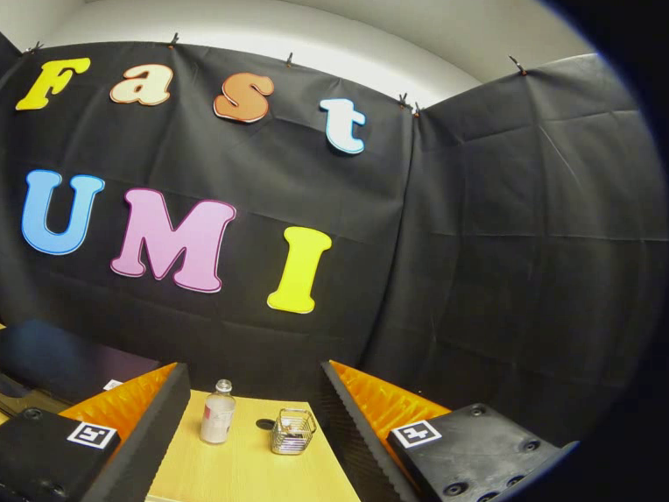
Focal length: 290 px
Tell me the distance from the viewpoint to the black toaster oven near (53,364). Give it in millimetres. approximately 265 millimetres
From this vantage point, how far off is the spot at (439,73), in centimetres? approximately 120.5 centimetres
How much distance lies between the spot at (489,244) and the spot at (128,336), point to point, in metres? approximately 1.153 metres
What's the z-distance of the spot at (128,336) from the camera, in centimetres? approximately 69.7 centimetres
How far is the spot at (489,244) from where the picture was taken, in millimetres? approximately 767 millimetres
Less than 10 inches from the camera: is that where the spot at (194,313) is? no
